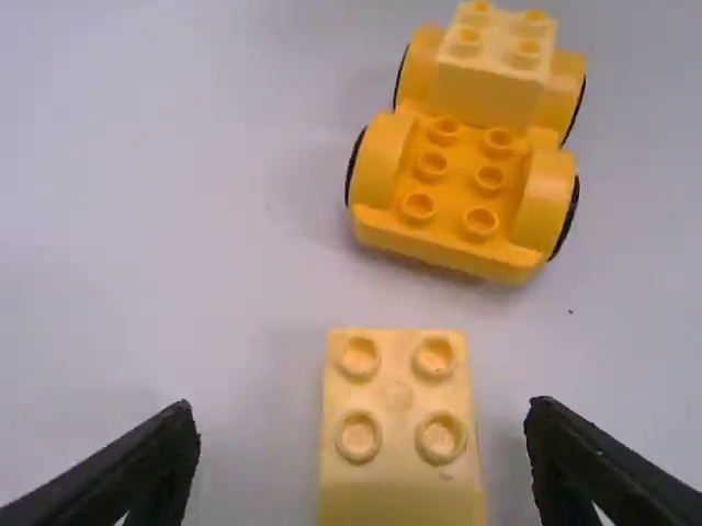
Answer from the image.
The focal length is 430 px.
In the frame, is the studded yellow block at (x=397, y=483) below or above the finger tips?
below
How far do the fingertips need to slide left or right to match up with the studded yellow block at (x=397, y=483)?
right 0.007m
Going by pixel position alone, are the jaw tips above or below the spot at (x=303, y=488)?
above
